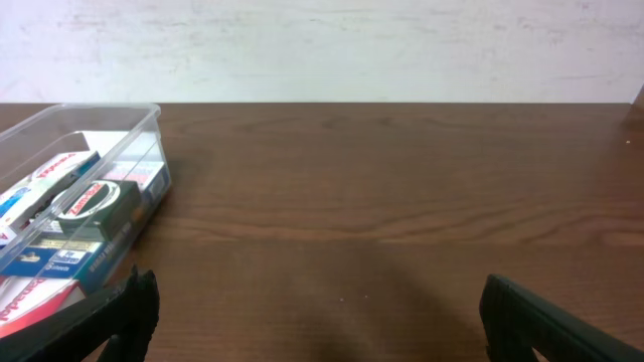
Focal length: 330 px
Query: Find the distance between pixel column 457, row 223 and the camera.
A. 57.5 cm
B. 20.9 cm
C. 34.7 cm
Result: C. 34.7 cm
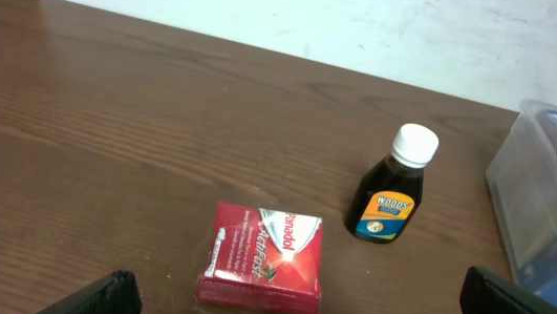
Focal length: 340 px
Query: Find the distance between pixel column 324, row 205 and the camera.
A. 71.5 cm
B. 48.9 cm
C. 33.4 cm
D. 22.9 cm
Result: C. 33.4 cm
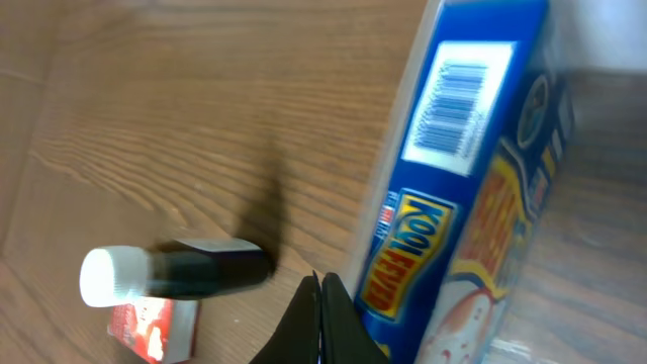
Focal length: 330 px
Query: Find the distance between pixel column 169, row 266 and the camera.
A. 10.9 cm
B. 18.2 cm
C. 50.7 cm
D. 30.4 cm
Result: B. 18.2 cm
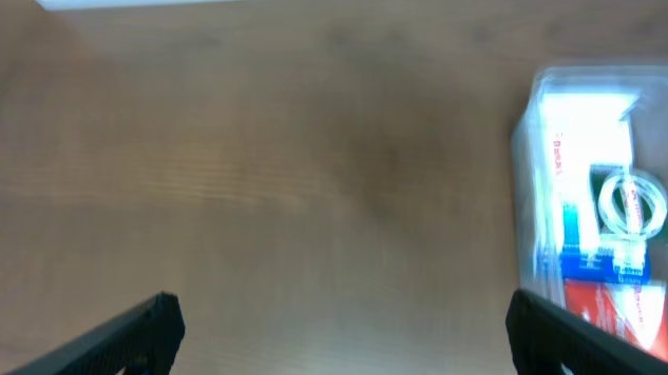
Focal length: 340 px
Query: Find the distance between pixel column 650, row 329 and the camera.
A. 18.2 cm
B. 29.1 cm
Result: B. 29.1 cm
